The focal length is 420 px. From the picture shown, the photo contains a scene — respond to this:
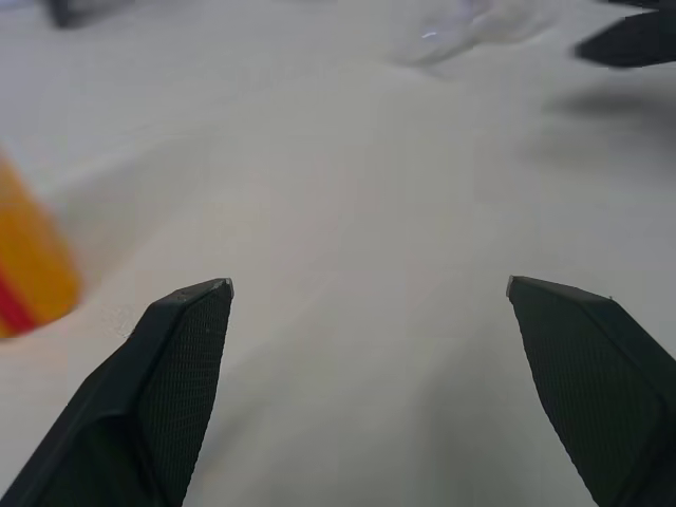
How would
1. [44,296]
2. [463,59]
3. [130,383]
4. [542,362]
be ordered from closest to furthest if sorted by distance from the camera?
[130,383] < [542,362] < [44,296] < [463,59]

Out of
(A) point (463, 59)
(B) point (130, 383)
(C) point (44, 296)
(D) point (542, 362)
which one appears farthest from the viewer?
(A) point (463, 59)

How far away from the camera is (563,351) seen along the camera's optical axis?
0.079 m

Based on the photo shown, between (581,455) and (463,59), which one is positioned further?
(463,59)

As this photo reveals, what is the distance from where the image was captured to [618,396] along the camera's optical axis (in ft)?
0.211

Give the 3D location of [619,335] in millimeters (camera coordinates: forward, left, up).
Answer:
(67, -46, -13)

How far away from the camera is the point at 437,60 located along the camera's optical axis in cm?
33.9

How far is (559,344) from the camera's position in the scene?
0.265 feet

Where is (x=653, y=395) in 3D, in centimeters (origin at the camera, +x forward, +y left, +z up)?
(5.8, -4.5, -2.0)

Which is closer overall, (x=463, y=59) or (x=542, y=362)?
(x=542, y=362)

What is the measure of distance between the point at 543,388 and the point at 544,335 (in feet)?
0.036

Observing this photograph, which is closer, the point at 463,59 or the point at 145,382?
the point at 145,382

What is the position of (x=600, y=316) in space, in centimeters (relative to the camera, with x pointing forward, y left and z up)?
(7.2, -4.5, -1.0)

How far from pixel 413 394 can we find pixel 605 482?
5.6 cm

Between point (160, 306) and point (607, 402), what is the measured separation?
7.8 centimetres

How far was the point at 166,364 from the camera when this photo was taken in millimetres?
65

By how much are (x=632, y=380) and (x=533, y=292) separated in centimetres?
3.2

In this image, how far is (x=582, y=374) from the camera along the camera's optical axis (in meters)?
0.073

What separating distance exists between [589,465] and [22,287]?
191mm

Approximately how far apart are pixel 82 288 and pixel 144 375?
149 millimetres

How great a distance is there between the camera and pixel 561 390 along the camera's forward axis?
8.0 cm

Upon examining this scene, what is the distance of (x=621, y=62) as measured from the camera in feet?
0.782

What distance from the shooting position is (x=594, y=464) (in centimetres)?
7.0
